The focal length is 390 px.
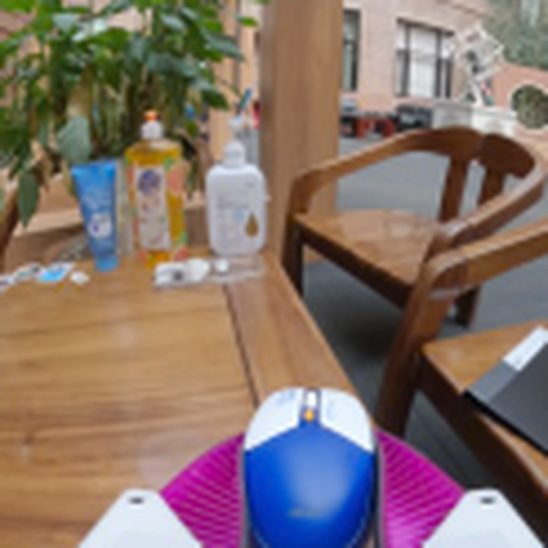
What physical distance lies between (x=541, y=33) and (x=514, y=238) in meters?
8.866

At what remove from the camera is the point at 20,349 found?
0.367 meters

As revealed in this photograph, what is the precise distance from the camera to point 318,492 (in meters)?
0.116

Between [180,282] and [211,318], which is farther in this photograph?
[180,282]

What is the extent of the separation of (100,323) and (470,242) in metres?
0.728

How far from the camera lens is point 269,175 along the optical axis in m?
1.717

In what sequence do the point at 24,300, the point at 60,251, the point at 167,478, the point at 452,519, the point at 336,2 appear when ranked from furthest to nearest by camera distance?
the point at 336,2
the point at 60,251
the point at 24,300
the point at 167,478
the point at 452,519

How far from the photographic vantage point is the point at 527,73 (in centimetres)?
535.6

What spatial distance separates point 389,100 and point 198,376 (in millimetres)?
7149

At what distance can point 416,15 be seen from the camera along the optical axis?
230.05 inches

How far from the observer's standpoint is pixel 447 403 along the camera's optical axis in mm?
563

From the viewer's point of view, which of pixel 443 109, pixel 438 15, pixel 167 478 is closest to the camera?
pixel 167 478

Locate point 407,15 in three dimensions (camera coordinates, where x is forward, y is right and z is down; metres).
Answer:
(5.825, 2.373, -4.932)

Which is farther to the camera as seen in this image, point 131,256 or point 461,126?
point 461,126

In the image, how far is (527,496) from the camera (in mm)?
376

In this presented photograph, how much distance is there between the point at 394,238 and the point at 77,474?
1049 mm

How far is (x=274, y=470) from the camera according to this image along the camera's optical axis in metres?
0.124

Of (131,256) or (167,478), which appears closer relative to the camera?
(167,478)

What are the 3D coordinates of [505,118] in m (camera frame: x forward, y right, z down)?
(4.814, 3.445, -2.439)

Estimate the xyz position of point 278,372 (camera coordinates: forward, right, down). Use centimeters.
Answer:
(34.2, 0.3, 8.7)

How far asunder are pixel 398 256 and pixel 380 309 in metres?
0.648

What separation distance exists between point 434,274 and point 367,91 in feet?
22.173

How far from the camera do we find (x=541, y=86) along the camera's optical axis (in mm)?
5473
